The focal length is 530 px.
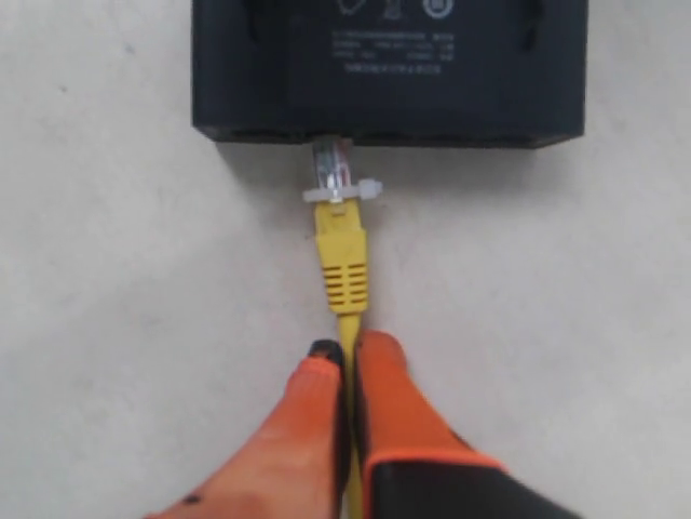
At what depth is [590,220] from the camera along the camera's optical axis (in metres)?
0.143

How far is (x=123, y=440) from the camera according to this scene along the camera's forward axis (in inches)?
5.38

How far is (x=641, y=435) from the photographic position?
0.477 ft

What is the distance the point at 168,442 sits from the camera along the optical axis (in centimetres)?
13.7

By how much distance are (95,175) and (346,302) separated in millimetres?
72

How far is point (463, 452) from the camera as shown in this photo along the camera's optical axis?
71 mm

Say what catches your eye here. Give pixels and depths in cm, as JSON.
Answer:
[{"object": "shadows", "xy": [454, 167], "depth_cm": 14.1}]

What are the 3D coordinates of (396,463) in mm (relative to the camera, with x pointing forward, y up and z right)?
(69, -29, 7)

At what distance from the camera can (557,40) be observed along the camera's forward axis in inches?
4.51

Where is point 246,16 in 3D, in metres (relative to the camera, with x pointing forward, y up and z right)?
(0.106, 0.044, -0.019)

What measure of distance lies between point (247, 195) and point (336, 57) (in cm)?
4.5

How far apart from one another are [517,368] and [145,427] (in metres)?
0.098

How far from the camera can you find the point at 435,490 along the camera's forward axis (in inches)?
2.46

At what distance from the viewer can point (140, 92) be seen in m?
0.134
